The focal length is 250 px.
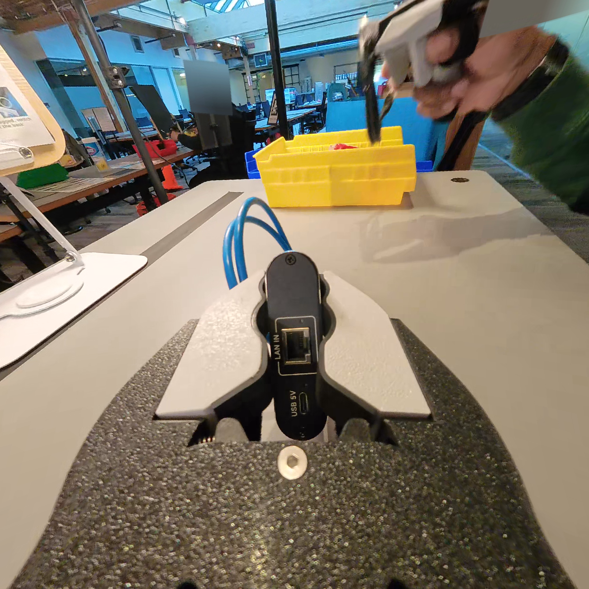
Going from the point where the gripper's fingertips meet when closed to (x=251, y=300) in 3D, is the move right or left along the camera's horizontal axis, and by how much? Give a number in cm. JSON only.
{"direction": "left", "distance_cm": 1.8}

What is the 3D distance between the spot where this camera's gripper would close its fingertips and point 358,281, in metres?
0.18

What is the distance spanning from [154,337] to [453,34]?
40.9cm

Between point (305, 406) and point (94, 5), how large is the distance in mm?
8041

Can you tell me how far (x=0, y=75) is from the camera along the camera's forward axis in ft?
1.02

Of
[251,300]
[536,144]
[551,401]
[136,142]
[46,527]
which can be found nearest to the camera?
[251,300]

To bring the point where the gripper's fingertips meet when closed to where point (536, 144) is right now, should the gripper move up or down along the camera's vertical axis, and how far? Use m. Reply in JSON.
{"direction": "up", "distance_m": 0.164}

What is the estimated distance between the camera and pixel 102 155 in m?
1.77

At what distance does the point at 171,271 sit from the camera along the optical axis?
36.7cm

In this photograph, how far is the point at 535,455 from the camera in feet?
0.49

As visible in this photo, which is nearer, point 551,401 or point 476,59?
point 551,401

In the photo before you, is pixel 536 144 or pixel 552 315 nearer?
pixel 552 315

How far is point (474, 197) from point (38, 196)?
2.06 metres

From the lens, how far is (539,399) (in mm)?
174

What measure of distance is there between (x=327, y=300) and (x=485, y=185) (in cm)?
59.4

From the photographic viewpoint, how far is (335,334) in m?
0.09

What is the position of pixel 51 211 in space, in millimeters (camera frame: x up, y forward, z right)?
(447, 1337, -1314)

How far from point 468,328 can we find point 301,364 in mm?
206

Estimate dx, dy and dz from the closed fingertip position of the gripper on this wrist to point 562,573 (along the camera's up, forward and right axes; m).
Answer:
(-0.056, -0.103, 0.044)

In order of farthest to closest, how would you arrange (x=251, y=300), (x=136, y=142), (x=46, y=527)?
(x=136, y=142) → (x=46, y=527) → (x=251, y=300)

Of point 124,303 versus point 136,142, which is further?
point 136,142

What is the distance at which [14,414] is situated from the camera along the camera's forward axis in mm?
206

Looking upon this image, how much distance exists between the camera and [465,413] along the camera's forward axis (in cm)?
6.2

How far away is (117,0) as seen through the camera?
14.676 feet

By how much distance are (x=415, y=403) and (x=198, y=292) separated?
29.6 centimetres

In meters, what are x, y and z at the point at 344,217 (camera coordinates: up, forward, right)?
(0.143, 0.455, 0.092)

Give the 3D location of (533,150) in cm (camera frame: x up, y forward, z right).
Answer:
(17.0, 29.2, 28.3)
